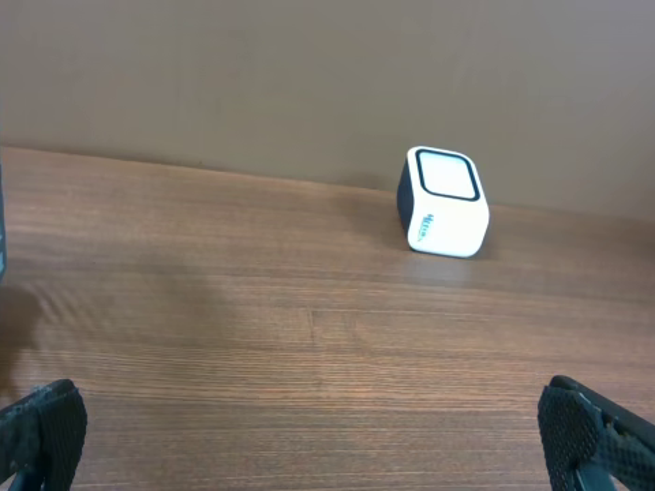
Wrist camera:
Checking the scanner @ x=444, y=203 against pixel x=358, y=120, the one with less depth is the scanner @ x=444, y=203.
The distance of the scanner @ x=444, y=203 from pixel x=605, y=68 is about 322 mm.
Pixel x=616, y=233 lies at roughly 673 mm from the camera.
